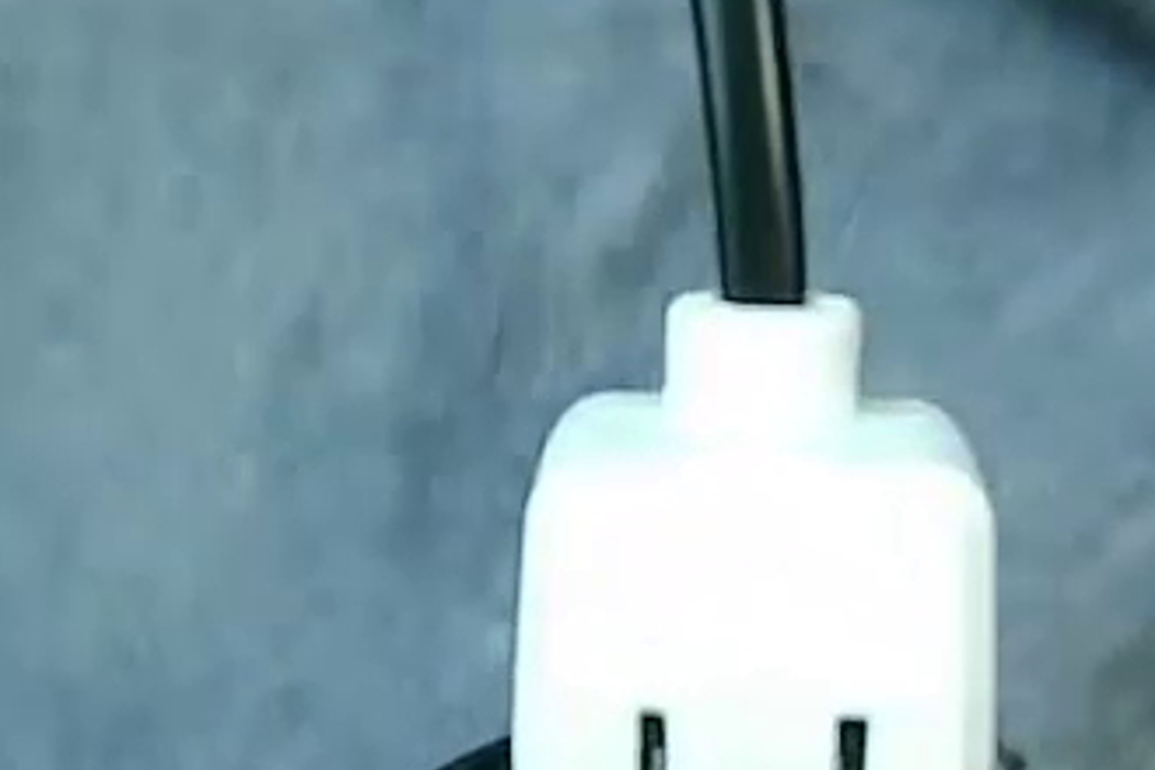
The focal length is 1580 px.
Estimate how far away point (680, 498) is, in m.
0.102
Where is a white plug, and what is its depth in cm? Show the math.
Pixel: (757, 547)
Edge pixels: (516, 714), (995, 727)
Span in the image = sqrt((995 - 516)**2 + (727 - 714)**2) = 479 px
True span ~ 3.2 cm
Depth = focal length * true span / span in the image = 1580 * 3.2 / 479 = 10.6 cm
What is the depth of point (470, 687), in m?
0.160
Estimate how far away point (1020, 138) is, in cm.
13.1
